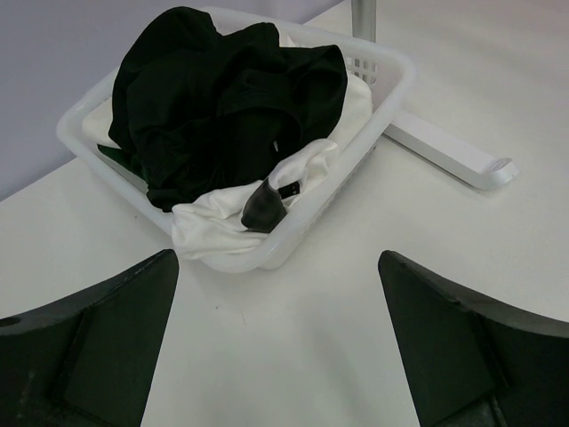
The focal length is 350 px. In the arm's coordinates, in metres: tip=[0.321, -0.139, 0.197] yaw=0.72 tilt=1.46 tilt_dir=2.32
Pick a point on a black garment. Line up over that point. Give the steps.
Black garment: at (212, 107)
Where the gripper would land: (338, 354)
Error right in the picture ≈ -0.070 m
Error up in the picture ≈ 0.161 m
Picture right, in the arm's axes = (cos(yaw), sin(yaw)) = (cos(0.72), sin(0.72)) = (0.752, 0.659)
Picture up, in the arm's axes = (-sin(yaw), cos(yaw)) = (-0.659, 0.752)
Move = error right × picture right + error up × picture up = -0.070 × (0.752, 0.659) + 0.161 × (-0.659, 0.752) = (-0.159, 0.075) m
New position = tip + move = (0.321, -0.139) + (-0.159, 0.075) = (0.162, -0.064) m
Length of the move = √((-0.159)² + 0.075²) = 0.176 m
Lined up before moving (within 0.02 m)? 0.176 ≥ 0.02, so no
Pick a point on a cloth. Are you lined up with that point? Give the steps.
Cloth: at (208, 227)
Where the gripper would land: (338, 354)
Error right in the picture ≈ -0.072 m
Error up in the picture ≈ 0.064 m
Picture right, in the arm's axes = (cos(yaw), sin(yaw)) = (cos(0.72), sin(0.72)) = (0.752, 0.659)
Picture up, in the arm's axes = (-sin(yaw), cos(yaw)) = (-0.659, 0.752)
Move = error right × picture right + error up × picture up = -0.072 × (0.752, 0.659) + 0.064 × (-0.659, 0.752) = (-0.096, 0.001) m
New position = tip + move = (0.321, -0.139) + (-0.096, 0.001) = (0.225, -0.138) m
Length of the move = √((-0.096)² + 0.001²) = 0.096 m
Lined up (within 0.02 m)? 0.096 ≥ 0.02, so no
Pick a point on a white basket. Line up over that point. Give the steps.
White basket: at (386, 70)
Where the gripper would land: (338, 354)
Error right in the picture ≈ 0.077 m
Error up in the picture ≈ 0.237 m
Picture right, in the arm's axes = (cos(yaw), sin(yaw)) = (cos(0.72), sin(0.72)) = (0.752, 0.659)
Picture up, in the arm's axes = (-sin(yaw), cos(yaw)) = (-0.659, 0.752)
Move = error right × picture right + error up × picture up = 0.077 × (0.752, 0.659) + 0.237 × (-0.659, 0.752) = (-0.098, 0.229) m
New position = tip + move = (0.321, -0.139) + (-0.098, 0.229) = (0.223, 0.090) m
Length of the move = √((-0.098)² + 0.229²) = 0.249 m
Lined up before moving (within 0.02 m)? 0.249 ≥ 0.02, so no
